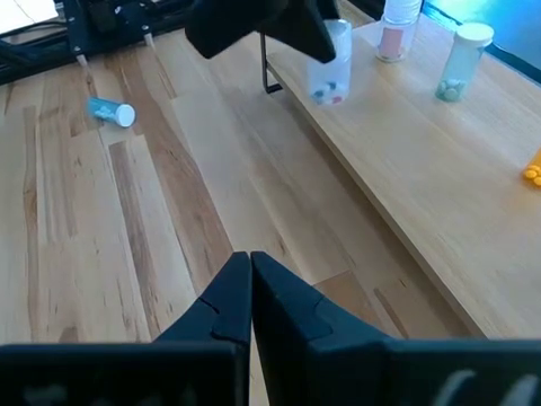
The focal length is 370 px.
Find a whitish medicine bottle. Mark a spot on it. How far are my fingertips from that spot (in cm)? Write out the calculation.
Where the fingertips would meet: pixel (254, 265), depth ≈ 10.9 cm
Whitish medicine bottle: pixel (473, 34), depth ≈ 28.9 cm
Forward = object depth − fingertip depth = 28.9 − 10.9 = 18.0 cm
Right of the fingertips ≈ 19.4 cm
Down from the fingertips ≈ -15.4 cm
Distance = √(forward² + right² + down²) = √(18.0² + 19.4² + (-15.4)²) = 30.6 cm
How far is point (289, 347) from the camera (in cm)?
6.6
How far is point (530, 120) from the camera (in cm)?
30.9
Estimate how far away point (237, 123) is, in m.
0.427
